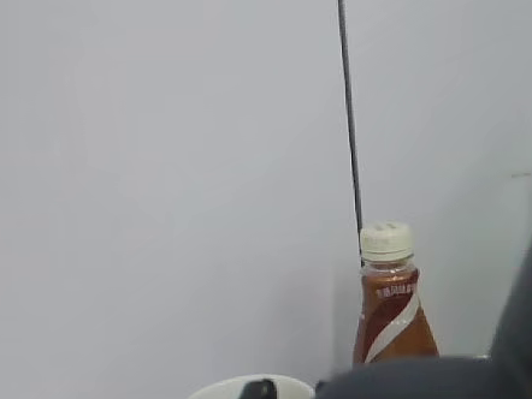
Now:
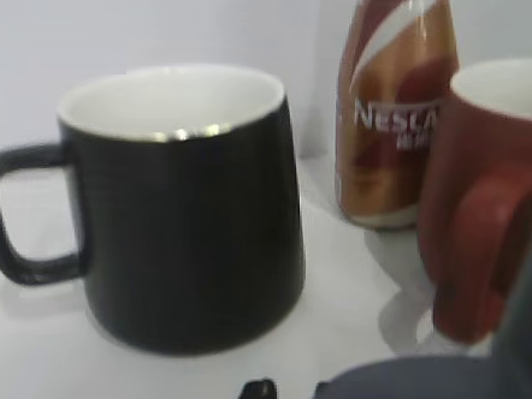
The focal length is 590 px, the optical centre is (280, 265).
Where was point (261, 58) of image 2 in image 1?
[293, 339]
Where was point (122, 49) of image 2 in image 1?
[192, 343]
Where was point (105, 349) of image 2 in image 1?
out of view
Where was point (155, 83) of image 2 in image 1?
[227, 391]
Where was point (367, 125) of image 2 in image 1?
out of view
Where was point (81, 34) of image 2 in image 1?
[163, 336]
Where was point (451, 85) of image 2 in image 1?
hidden
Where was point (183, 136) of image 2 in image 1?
out of view
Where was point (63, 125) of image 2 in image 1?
out of view
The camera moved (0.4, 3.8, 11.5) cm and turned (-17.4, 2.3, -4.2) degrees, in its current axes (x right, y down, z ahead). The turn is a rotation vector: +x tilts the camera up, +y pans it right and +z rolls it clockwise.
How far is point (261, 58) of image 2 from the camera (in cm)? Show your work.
Same point in image 1: (293, 339)
Lens distortion: small
Without the rotation = (293, 339) rotated by (17.4, -2.3, 4.2) degrees = (270, 158)
Shift in y = 158 - 58 = 100 px
Pixels from centre = 158 - 265 = -107 px
Depth = (focal length * move down - pixels from centre * move ahead) / shift = (590 * 3.8 - (-107) * 11.5) / 100 = (2242 - (-1230.5)) / 100 = 3472.5 / 100 = 34.7 cm
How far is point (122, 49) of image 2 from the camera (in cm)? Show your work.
Same point in image 1: (192, 343)
Lens distortion: small
Without the rotation = (192, 343) rotated by (17.4, -2.3, 4.2) degrees = (168, 155)
Shift in y = 155 - 49 = 106 px
Pixels from centre = 155 - 265 = -110 px
Depth = (focal length * move down - pixels from centre * move ahead) / shift = (590 * 3.8 - (-110) * 11.5) / 106 = (2242 - (-1265)) / 106 = 3507 / 106 = 33.1 cm
